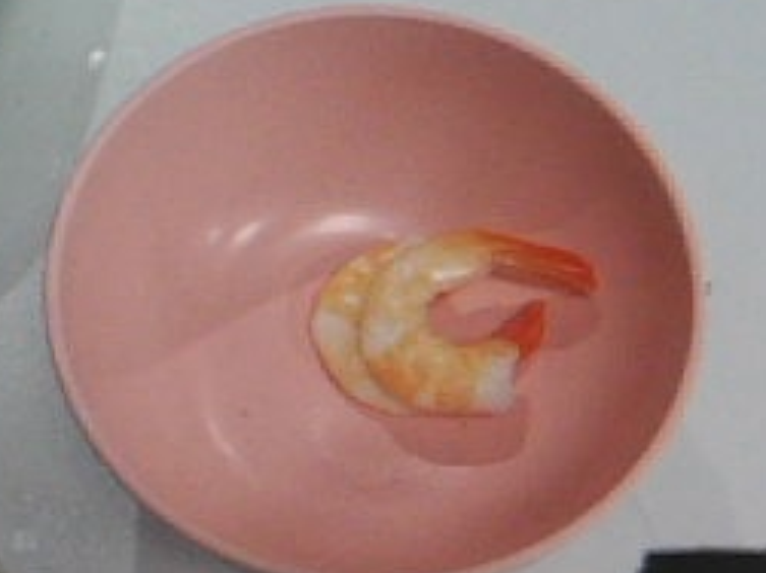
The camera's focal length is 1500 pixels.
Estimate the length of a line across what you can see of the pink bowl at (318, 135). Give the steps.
Physical size ≈ 13.3 cm
Edges: (47, 301), (700, 301)
Size in the image = 700 − 47 = 653 px
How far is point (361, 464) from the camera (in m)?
0.34
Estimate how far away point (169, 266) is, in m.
0.34
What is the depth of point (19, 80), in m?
0.40
